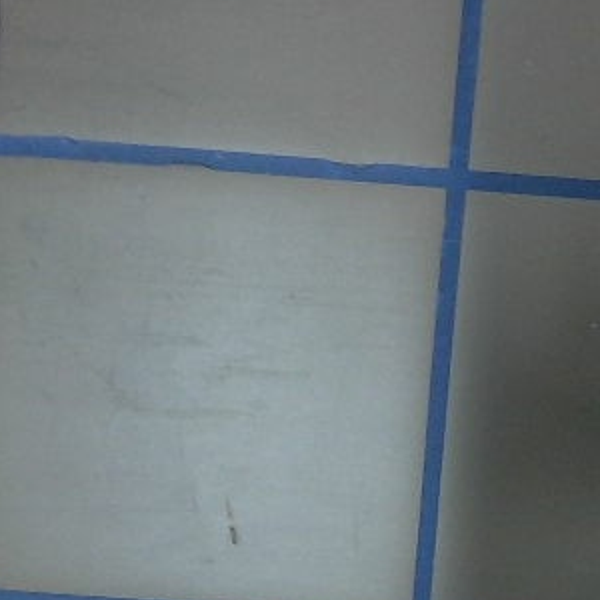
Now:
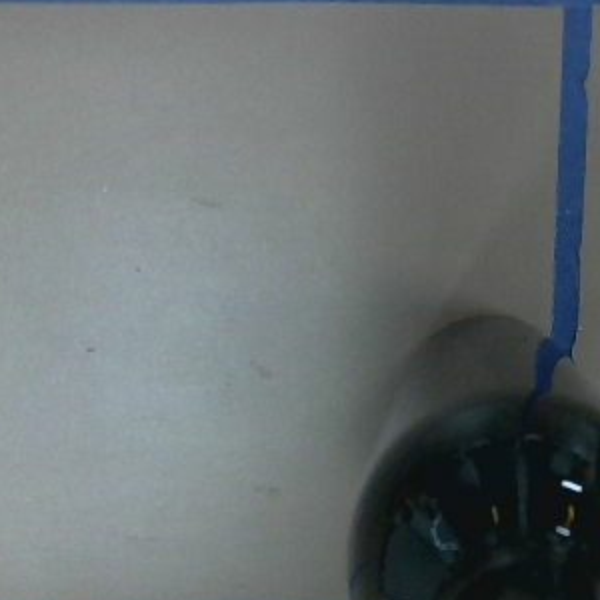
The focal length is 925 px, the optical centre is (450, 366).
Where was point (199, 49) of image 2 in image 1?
out of view
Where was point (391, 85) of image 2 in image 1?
out of view
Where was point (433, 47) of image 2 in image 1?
out of view
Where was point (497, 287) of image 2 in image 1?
out of view
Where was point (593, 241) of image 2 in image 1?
out of view
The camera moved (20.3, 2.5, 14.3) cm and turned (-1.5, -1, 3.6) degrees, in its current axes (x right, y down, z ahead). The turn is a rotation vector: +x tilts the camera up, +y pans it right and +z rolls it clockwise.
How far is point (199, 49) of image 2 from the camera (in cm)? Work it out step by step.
In image 1: out of view, so can't triangulate
Depth ≈ 32.1 cm
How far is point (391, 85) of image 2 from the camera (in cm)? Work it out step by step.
In image 1: out of view, so can't triangulate
Depth ≈ 32.3 cm
